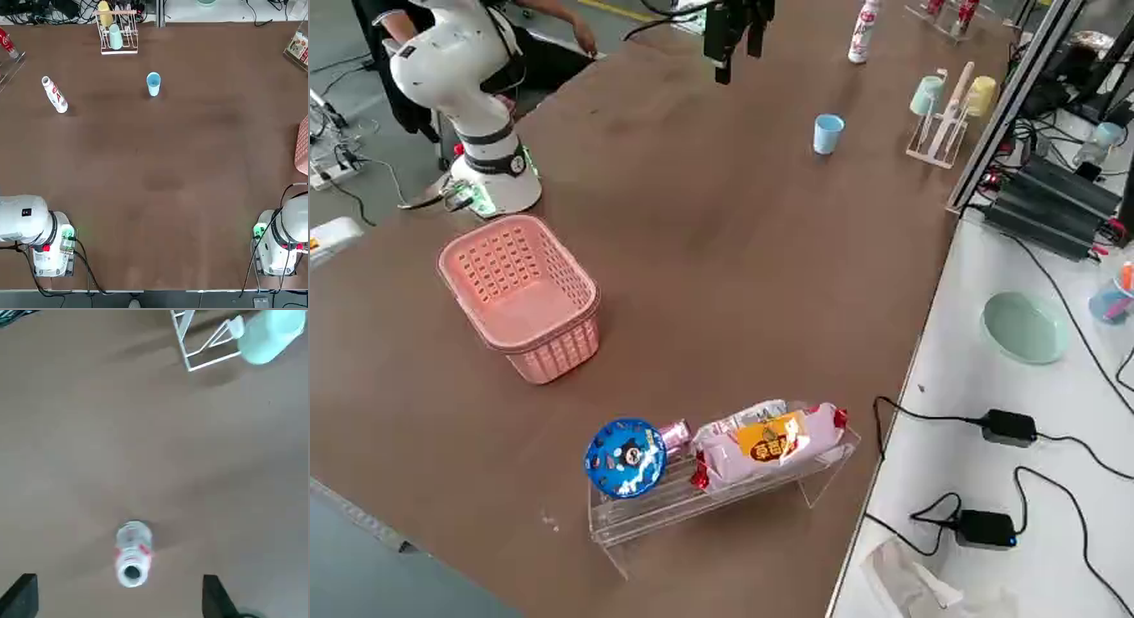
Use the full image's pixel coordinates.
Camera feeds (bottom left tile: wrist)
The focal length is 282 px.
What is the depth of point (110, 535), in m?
0.589
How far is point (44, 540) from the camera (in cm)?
59.0
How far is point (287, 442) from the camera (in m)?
0.566
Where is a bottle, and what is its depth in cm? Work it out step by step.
Position in the image: (133, 553)
Opposite edges: (117, 553), (152, 553)
Size in the image = 152 − 117 = 35 px
True size ≈ 5.7 cm
Distance from the camera = focal length × true size ÷ size in the image = 282 × 5.7 ÷ 35 = 45.9 cm
